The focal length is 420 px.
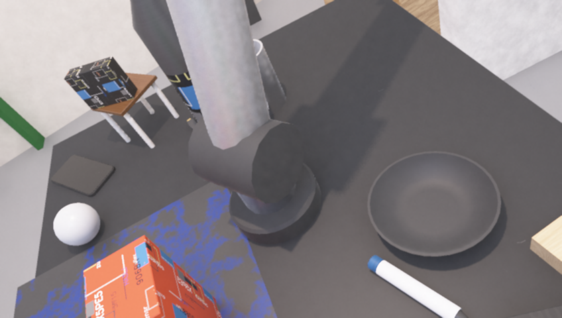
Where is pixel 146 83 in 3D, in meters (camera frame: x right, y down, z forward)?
(-0.241, -0.135, 0.753)

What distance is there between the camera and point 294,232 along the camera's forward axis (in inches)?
21.40

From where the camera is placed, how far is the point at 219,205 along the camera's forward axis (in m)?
0.64

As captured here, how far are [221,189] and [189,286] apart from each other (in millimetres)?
214

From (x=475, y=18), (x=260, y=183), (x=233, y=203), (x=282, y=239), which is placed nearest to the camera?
(x=260, y=183)

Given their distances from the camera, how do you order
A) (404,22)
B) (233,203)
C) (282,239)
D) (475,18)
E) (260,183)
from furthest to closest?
1. (475,18)
2. (404,22)
3. (233,203)
4. (282,239)
5. (260,183)

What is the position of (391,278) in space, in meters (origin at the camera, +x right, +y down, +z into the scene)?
(0.120, 0.131, 0.459)

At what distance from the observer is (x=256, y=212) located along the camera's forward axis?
0.56 meters

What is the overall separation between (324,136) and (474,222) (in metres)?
0.26

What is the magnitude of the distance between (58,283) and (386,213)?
50.6cm

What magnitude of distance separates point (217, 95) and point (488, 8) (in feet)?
4.48

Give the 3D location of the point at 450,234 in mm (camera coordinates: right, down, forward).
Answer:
(193, 86, 480)

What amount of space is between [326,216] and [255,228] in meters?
0.10

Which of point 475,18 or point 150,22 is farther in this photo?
point 475,18

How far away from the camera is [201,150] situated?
0.50 meters

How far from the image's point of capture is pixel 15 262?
203.3 cm

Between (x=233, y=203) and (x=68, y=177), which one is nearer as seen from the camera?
(x=233, y=203)

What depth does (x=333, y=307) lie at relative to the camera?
1.562 feet

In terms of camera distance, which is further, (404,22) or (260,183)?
(404,22)

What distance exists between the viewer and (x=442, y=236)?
482mm

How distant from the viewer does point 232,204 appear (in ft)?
1.91

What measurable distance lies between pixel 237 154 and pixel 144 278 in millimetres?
158

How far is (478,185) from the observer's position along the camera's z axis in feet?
1.62
